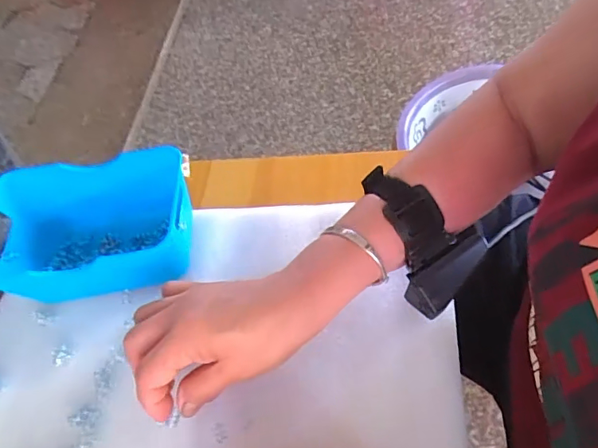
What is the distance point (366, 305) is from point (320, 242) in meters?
0.071

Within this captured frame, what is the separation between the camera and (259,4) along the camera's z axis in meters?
1.619

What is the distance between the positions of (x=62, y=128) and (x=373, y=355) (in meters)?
1.321

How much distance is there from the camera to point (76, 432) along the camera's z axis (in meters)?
0.379

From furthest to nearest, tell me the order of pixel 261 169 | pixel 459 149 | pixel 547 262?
pixel 261 169, pixel 459 149, pixel 547 262

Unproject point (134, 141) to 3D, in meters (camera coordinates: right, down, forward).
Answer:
(-0.404, -0.216, 1.342)

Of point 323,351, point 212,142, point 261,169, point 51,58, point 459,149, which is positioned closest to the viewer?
point 459,149

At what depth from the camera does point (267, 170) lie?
1.658 feet

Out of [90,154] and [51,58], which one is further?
[51,58]

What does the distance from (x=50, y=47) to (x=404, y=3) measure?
1.122m

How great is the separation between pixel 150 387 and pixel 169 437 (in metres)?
0.054

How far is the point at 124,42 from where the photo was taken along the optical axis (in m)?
1.612

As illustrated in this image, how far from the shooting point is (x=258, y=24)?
60.84 inches

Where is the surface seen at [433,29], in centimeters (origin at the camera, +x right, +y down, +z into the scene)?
(39.4, -56.7, 134.3)

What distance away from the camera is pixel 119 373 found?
0.398m

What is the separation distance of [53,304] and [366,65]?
109.1cm

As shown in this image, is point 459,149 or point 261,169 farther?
point 261,169

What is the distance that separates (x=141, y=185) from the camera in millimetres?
458

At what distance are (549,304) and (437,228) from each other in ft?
0.447

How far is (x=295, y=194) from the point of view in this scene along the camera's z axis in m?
0.499

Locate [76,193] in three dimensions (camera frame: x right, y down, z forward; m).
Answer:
(-0.184, -0.027, 0.462)

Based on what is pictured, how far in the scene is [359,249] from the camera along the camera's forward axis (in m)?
0.333

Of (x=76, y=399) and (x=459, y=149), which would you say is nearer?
(x=459, y=149)
